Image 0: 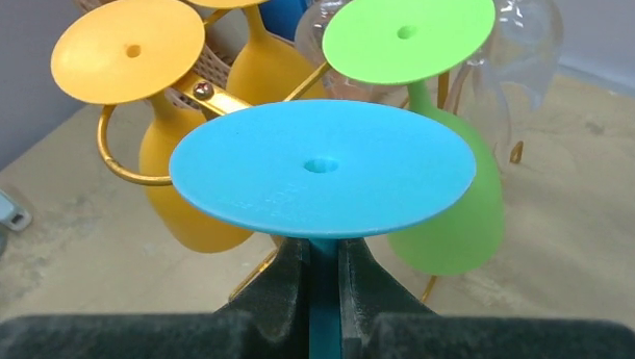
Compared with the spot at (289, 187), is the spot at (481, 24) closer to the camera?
No
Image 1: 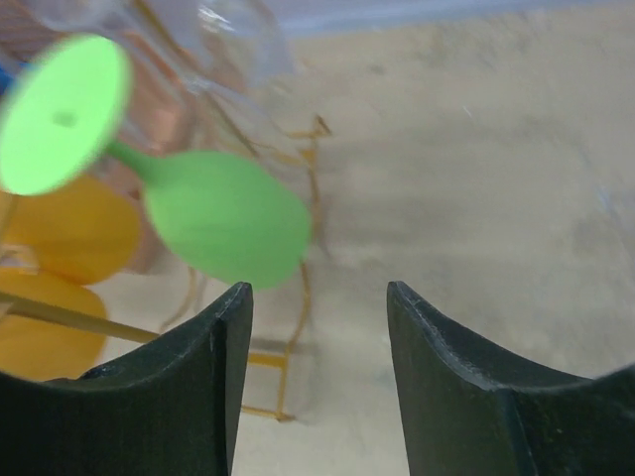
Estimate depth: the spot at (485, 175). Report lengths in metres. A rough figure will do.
~0.47m
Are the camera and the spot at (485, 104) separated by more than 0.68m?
No
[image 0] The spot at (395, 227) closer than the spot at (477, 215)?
Yes
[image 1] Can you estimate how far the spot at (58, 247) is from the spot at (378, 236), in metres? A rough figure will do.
~0.31m
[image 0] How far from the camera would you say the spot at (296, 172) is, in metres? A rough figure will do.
~0.11m
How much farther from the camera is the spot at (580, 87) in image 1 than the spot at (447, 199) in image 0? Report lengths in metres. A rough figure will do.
0.37m
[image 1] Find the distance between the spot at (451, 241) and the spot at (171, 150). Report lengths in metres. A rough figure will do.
~0.39m
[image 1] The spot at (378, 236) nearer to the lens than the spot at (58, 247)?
No
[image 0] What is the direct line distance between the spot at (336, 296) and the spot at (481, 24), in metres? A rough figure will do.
~0.15m
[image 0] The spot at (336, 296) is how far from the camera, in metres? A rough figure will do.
~0.09m
